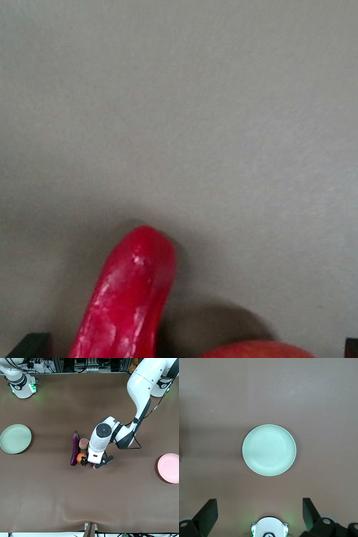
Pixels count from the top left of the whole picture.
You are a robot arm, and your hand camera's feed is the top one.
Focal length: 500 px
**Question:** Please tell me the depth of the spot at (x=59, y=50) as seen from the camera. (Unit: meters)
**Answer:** Depth: 0.195 meters.

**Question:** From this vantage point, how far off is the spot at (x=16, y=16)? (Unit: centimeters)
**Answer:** Looks like 19.2 centimeters.

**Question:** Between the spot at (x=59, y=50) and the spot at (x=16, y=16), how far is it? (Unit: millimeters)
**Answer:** Around 19 millimeters.

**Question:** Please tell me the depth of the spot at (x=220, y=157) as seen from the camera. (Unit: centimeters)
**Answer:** 20.8 centimeters from the camera.

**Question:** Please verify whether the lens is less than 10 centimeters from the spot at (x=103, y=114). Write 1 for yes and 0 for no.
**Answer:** 0

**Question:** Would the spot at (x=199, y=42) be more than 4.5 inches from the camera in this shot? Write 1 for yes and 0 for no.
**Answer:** 1

